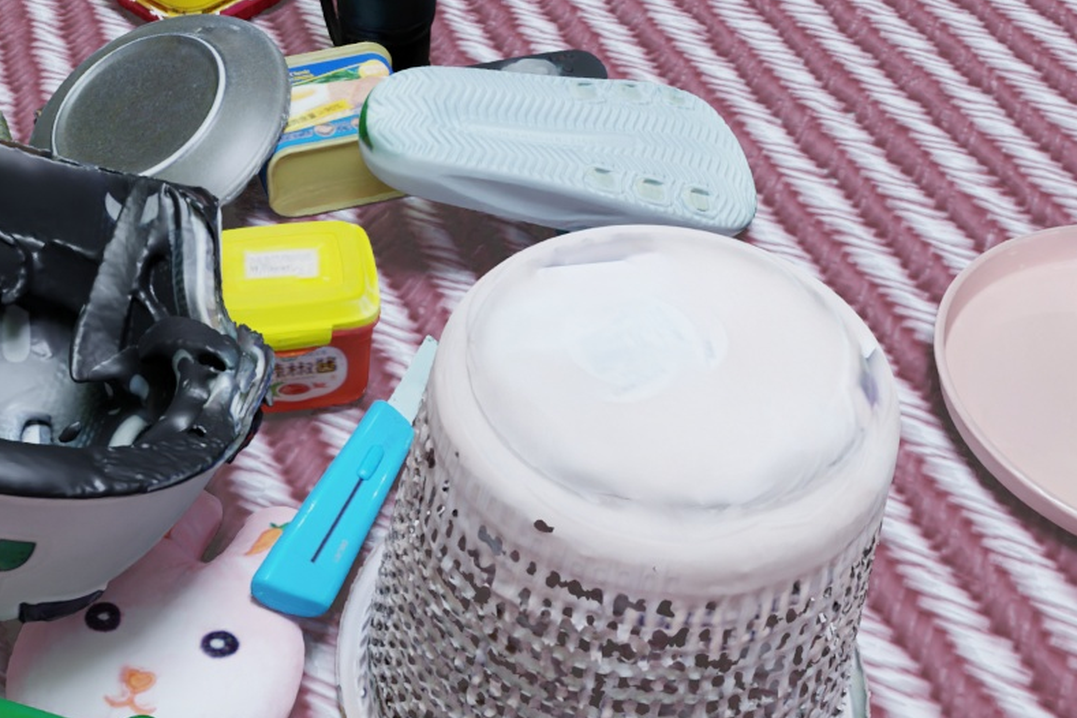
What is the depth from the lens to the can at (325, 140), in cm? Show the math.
Opposite edges: (332, 47), (332, 212)
Physical size across the view ≈ 9.9 cm
Size in the image = 212 - 47 = 165 px
Focal length ≈ 1250 px
Distance = focal length × physical size / size in the image = 1250 × 9.9 / 165 = 75.0 cm
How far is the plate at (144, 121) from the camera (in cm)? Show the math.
Opposite edges: (64, 79), (278, 141)
Physical size across the view ≈ 13.1 cm
Size in the image = √((278 - 64)² + (141 - 79)²) = 223 px
Distance = focal length × physical size / size in the image = 1250 × 13.1 / 223 = 73.4 cm
